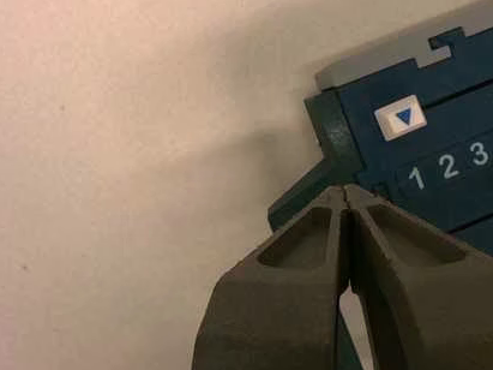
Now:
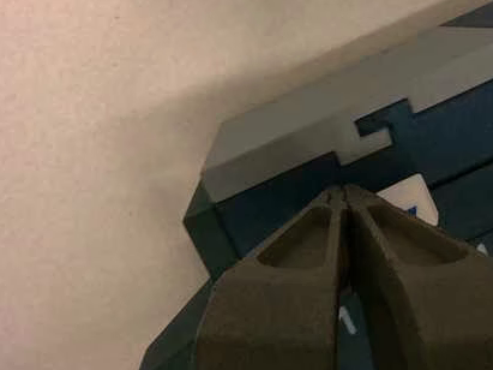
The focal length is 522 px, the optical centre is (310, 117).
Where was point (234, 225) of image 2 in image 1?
[347, 102]
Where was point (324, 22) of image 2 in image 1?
[389, 11]
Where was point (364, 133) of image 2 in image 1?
[433, 48]
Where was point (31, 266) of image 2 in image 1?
[157, 181]
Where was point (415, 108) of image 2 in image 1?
[466, 34]
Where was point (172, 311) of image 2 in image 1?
[260, 227]
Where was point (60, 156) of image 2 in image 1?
[190, 97]
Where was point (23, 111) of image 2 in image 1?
[168, 61]
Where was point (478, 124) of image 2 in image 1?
out of view
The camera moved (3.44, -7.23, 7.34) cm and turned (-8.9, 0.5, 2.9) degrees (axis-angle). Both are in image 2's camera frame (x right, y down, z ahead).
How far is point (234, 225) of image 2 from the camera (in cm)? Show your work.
Same point in image 1: (347, 102)
Lens distortion: small
Without the rotation = (347, 102) rotated by (8.9, -0.5, -2.9) degrees = (340, 18)
Shift in y = 18 - 225 = -207 px
Pixels from centre = 18 - 117 = -99 px
Depth = (focal length × move down - pixels from centre × move ahead) / shift = (522 × (-7.23) - (-99) × 7.34) / (-207) = (-3774.06 - (-726.66)) / (-207) = -3047.4 / (-207) = 14.7 cm
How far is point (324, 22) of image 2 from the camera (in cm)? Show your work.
Same point in image 1: (389, 11)
Lens distortion: small
Without the rotation = (389, 11) rotated by (8.9, -0.5, -2.9) degrees = (380, -81)
Shift in y = -81 - 22 = -103 px
Pixels from centre = -81 - 117 = -198 px
Depth = (focal length × move down - pixels from centre × move ahead) / shift = (522 × (-7.23) - (-198) × 7.34) / (-103) = (-3774.06 - (-1453.32)) / (-103) = -2320.74 / (-103) = 22.5 cm
